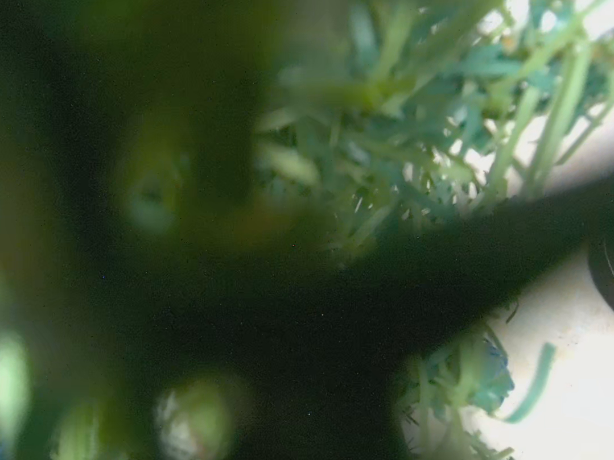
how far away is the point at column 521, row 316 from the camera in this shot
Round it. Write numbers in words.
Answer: thirty centimetres
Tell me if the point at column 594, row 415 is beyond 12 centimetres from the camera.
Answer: yes
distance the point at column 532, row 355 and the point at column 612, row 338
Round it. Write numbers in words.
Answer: five centimetres
